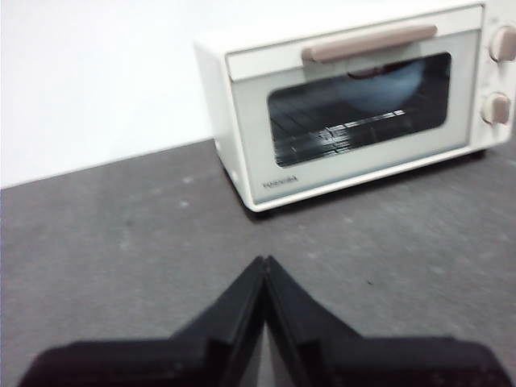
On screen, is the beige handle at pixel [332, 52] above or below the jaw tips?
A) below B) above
B) above
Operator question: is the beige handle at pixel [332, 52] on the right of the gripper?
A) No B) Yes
B) Yes
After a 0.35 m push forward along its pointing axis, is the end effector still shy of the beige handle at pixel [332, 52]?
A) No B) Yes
A) No
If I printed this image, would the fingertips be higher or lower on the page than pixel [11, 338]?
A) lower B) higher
B) higher
